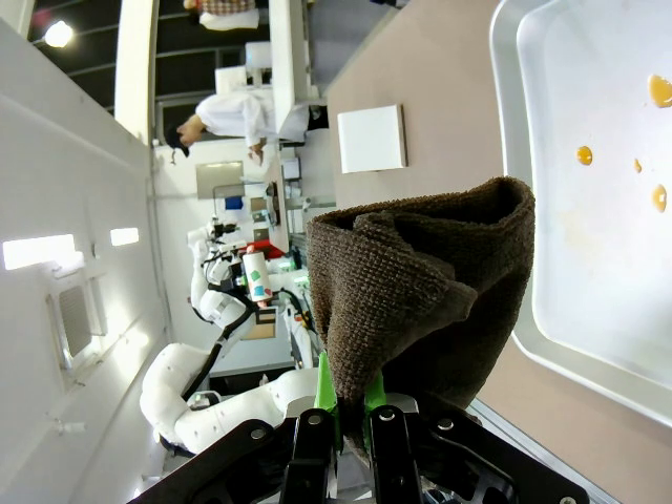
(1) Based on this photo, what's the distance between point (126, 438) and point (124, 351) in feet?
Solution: 3.1 feet
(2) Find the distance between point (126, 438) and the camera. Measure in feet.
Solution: 10.1 feet
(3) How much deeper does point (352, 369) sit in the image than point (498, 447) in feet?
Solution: 0.1 feet
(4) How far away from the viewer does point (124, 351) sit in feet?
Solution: 11.7 feet
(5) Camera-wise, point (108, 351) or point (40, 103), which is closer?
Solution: Point (40, 103)
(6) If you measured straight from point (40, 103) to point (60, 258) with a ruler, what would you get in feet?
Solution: 4.0 feet
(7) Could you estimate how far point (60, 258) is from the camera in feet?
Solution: 8.0 feet
